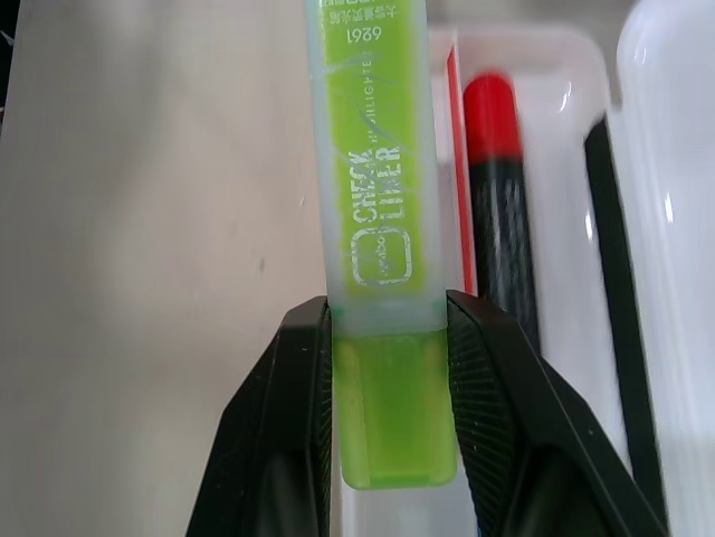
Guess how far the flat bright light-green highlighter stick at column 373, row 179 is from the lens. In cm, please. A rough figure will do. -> 9 cm
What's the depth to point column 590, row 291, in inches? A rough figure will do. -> 5 in
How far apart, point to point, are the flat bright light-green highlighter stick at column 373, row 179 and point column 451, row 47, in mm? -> 87 mm
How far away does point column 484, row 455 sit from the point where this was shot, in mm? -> 69 mm
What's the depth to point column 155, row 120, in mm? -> 151 mm
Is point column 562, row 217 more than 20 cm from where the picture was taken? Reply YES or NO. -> NO
